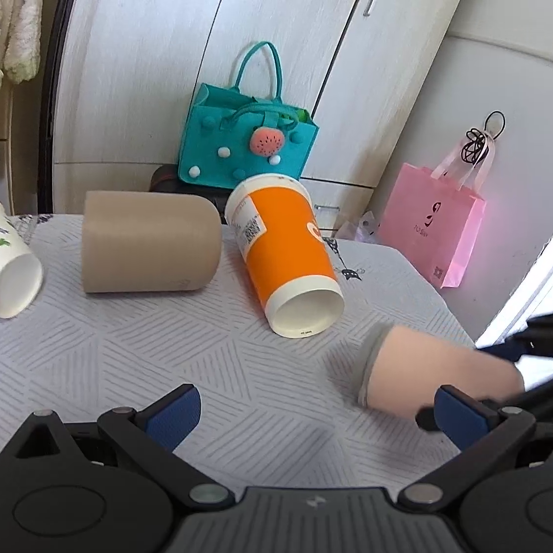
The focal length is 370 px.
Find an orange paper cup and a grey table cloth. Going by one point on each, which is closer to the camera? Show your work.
Orange paper cup: pixel (287, 255), depth ≈ 27.2 cm
Grey table cloth: pixel (113, 368), depth ≈ 20.7 cm
Depths: 20.7 < 27.2
Answer: grey table cloth
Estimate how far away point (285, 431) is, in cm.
22.3
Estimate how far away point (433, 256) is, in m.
0.93
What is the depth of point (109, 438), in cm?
7.8
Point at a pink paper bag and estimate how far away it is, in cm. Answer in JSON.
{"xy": [434, 228], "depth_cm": 92.7}
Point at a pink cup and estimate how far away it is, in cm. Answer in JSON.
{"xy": [432, 375], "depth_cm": 22.0}
